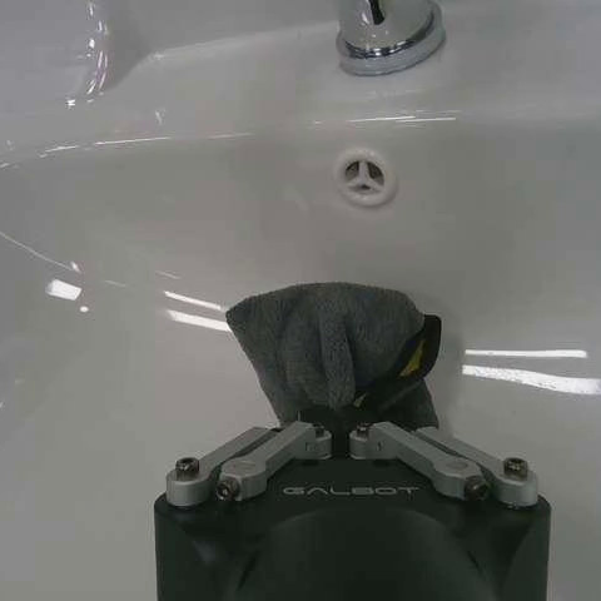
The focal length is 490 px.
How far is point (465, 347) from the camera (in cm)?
23.3
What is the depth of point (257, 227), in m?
0.255
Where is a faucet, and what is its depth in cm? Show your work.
Location: (390, 26)
Edge pixels: (336, 38), (445, 38)
Size in the image = 445 − 336 = 109 px
Actual size ≈ 5.0 cm
Distance from the camera = focal length × actual size / size in the image = 490 × 5.0 / 109 = 22.5 cm
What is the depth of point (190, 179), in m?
0.253
